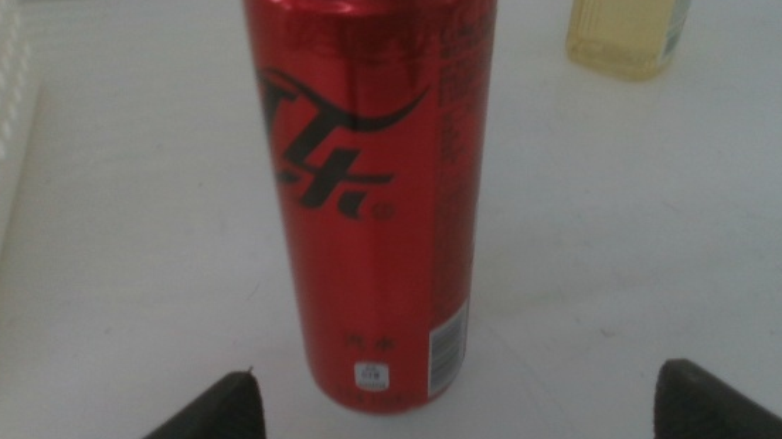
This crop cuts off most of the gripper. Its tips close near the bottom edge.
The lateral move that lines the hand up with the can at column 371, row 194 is 0.018 m to the left.
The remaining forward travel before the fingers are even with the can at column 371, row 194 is 0.040 m.
